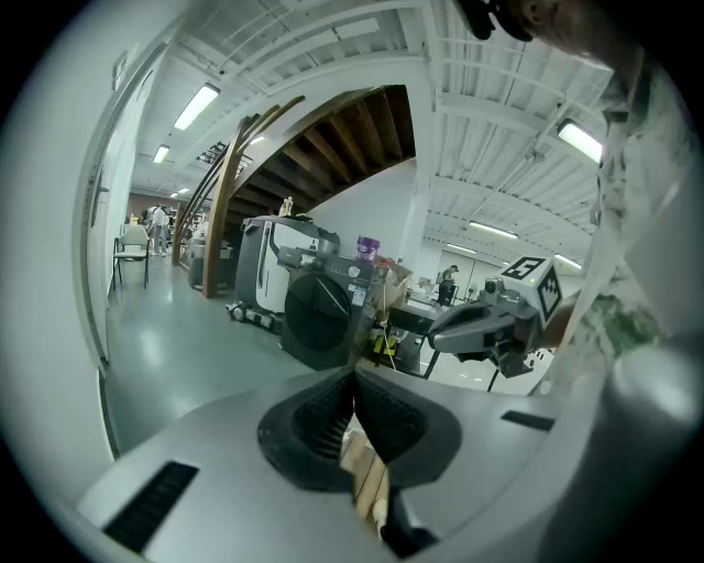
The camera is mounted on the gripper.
distance from camera to point [242, 301]: 1.47m.
camera-to-point [229, 288] distance: 2.20m.
point [229, 288] distance from point [460, 180]: 4.31m.
point [266, 168] camera range: 1.51m.
Euclidean distance point [505, 251] to point [242, 301]: 6.33m.
lens-to-point [505, 251] distance: 3.92m.
point [279, 332] camera depth: 1.44m.
depth of point [272, 356]: 1.16m.
